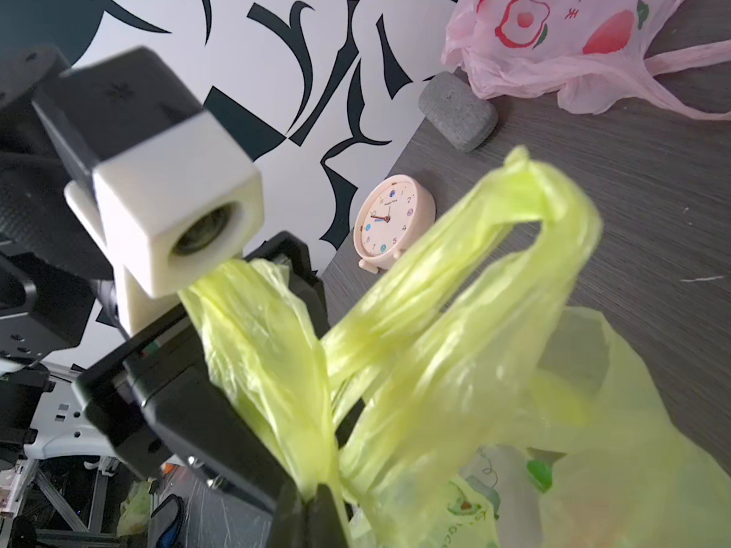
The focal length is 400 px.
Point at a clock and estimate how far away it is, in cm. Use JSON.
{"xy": [398, 210], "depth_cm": 55.3}
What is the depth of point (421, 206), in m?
0.522
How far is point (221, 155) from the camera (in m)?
0.088
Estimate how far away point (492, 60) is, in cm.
47.3
